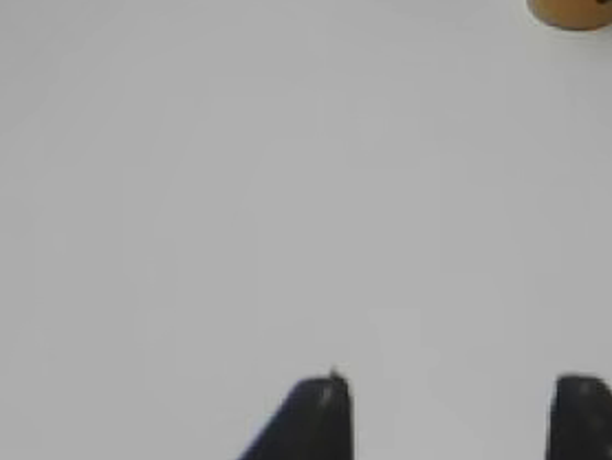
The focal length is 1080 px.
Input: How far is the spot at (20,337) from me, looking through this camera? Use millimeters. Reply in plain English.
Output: Measured from the camera, the spot at (20,337) is 415 millimeters away.
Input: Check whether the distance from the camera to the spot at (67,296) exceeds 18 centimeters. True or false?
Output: True
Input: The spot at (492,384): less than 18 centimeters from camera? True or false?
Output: False
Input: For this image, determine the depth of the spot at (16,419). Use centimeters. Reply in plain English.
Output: The camera is separated from the spot at (16,419) by 39.3 centimeters.
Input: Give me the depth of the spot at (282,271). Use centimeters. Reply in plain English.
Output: The distance from the camera to the spot at (282,271) is 42.0 centimeters.
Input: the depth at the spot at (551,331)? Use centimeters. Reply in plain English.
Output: The spot at (551,331) appears at a camera distance of 38.6 centimeters.
